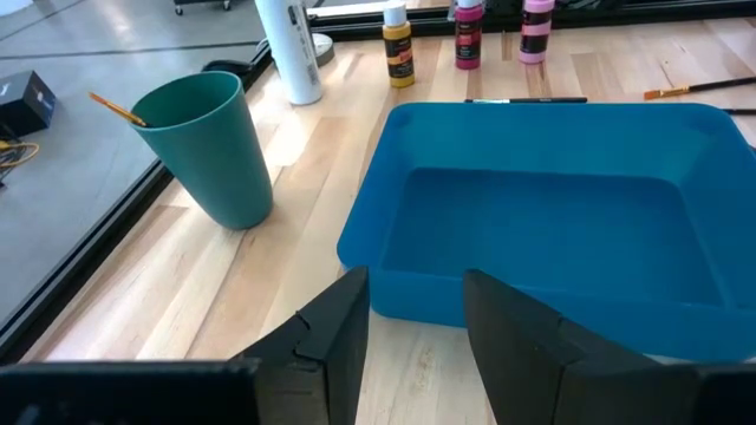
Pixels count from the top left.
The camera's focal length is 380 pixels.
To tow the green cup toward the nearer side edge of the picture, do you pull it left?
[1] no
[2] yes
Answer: [2]
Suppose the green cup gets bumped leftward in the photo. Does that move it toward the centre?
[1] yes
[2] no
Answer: [2]
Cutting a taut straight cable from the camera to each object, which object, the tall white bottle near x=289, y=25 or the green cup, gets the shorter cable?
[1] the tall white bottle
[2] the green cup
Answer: [2]
